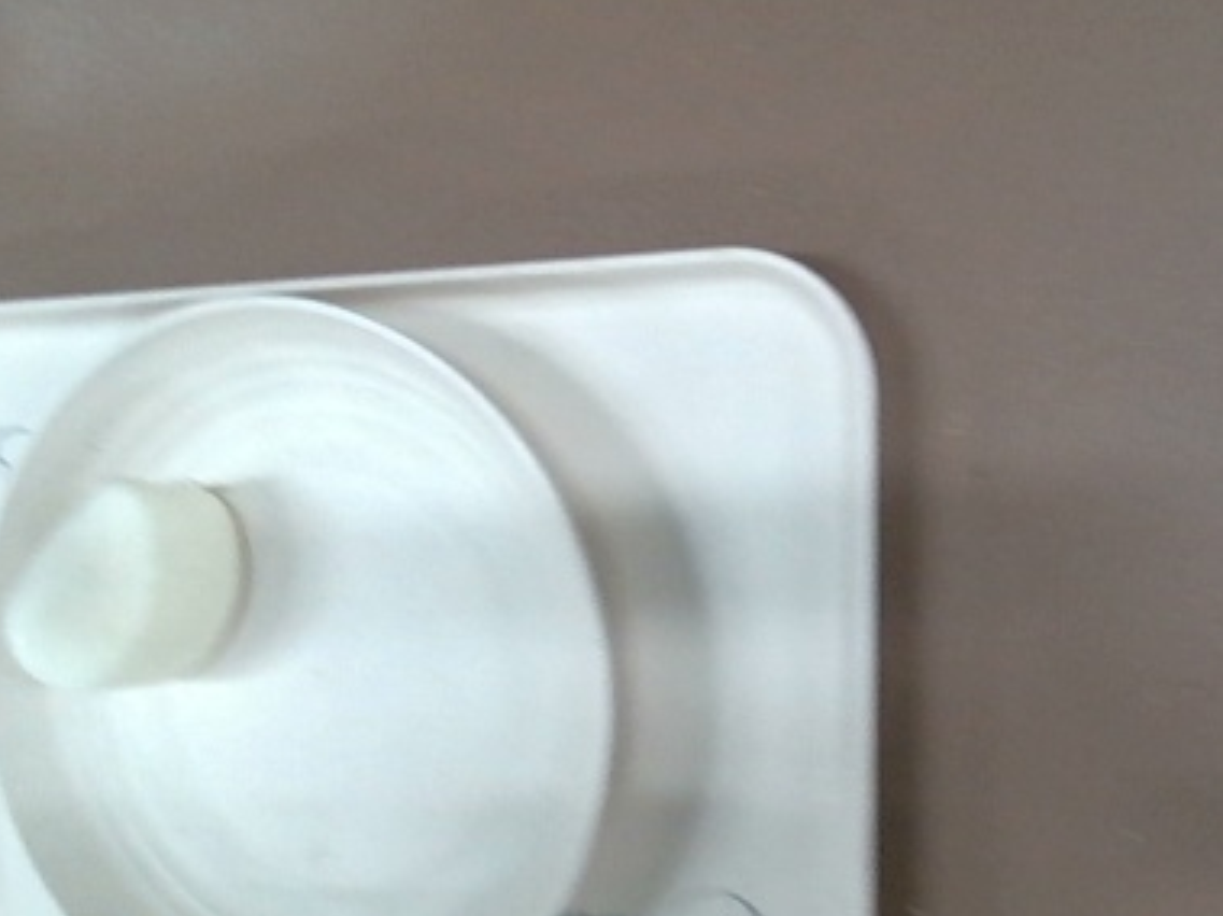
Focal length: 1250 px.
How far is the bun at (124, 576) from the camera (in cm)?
33.3
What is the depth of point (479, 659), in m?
0.331
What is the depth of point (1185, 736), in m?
0.280
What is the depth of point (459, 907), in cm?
33.7
